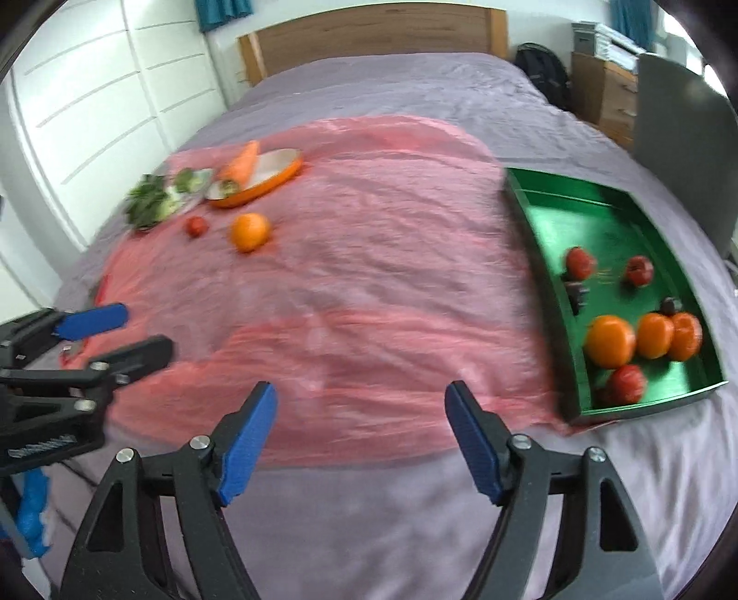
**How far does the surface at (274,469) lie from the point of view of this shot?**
It's roughly 15.1 centimetres from the lens.

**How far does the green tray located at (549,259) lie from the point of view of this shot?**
It's roughly 19.0 centimetres from the lens.

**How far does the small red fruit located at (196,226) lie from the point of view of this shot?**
It's roughly 33.2 centimetres from the lens.

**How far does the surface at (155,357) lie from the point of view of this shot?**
It's roughly 11.9 centimetres from the lens.

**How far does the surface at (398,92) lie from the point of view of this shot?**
It's roughly 70.4 centimetres from the lens.

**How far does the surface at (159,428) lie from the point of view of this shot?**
It's roughly 17.3 centimetres from the lens.

